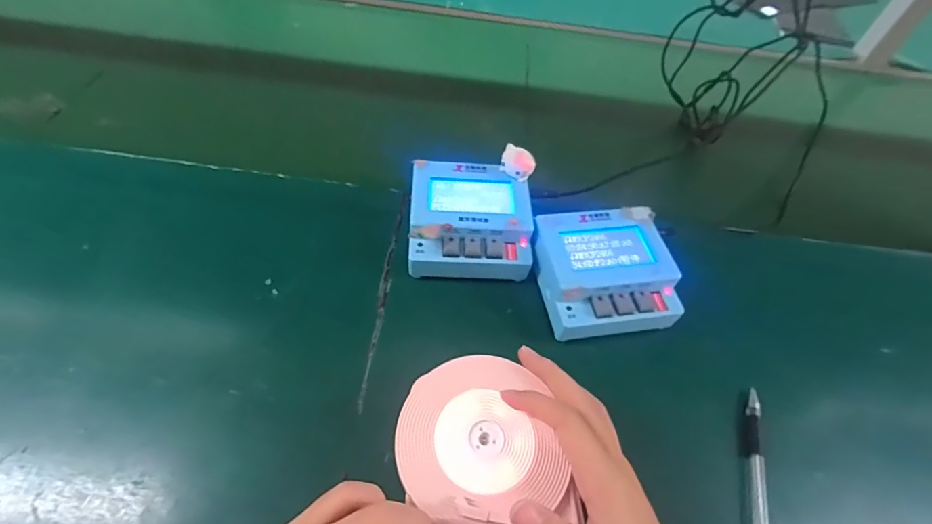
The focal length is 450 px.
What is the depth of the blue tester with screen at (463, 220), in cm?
39.3
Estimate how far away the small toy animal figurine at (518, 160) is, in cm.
39.0
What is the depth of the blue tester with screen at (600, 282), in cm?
37.4
